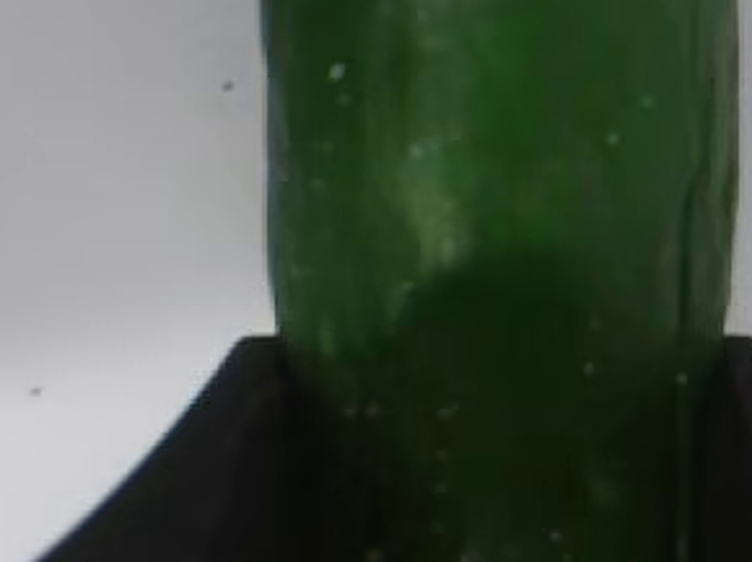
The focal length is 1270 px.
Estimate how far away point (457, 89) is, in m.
0.096
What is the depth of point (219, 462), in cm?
9.3
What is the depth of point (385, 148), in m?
0.098
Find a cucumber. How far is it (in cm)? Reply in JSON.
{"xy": [501, 47], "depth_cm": 9.6}
